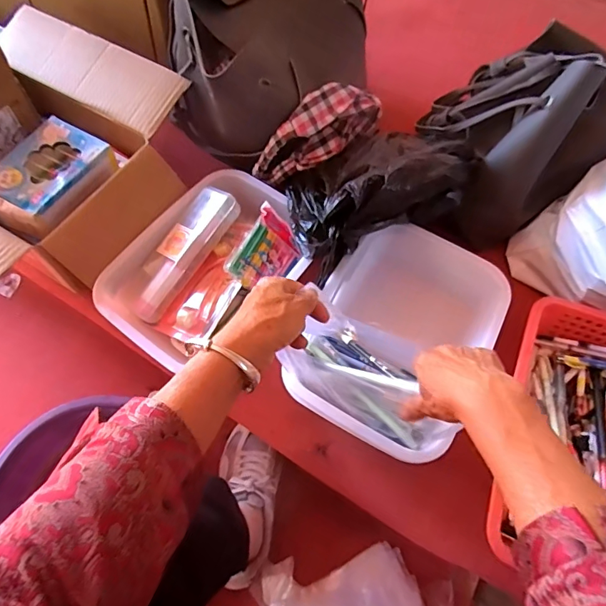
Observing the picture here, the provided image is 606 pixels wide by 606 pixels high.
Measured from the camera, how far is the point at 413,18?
99.9cm

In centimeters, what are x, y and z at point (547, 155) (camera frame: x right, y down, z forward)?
(31.4, -19.0, 59.6)

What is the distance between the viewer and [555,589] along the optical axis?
0.788 ft

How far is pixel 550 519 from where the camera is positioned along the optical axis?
10.20 inches

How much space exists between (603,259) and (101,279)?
25.06 inches

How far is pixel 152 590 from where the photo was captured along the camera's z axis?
0.258 meters

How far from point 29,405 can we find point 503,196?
82.9 centimetres

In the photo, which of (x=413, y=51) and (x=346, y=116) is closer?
(x=346, y=116)

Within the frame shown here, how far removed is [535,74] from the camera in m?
0.636

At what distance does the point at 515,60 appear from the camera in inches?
27.51

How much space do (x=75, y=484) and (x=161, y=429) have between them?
5.3 cm

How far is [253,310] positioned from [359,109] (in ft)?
1.476

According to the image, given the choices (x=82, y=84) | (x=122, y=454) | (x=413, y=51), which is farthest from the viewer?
(x=413, y=51)

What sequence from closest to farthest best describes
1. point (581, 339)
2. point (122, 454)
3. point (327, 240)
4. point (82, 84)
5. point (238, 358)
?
point (122, 454)
point (238, 358)
point (327, 240)
point (581, 339)
point (82, 84)

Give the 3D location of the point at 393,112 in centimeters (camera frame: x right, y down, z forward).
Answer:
(15.5, -32.6, 78.9)

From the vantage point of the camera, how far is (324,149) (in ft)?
2.215

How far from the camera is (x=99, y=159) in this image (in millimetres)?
614

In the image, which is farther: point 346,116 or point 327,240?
point 346,116

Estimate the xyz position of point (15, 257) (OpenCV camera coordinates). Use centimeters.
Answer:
(-36.1, -5.6, 55.9)

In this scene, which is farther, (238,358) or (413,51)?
(413,51)

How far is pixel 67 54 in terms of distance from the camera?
2.309 ft

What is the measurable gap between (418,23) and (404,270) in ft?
2.018

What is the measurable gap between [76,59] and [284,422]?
0.632 meters
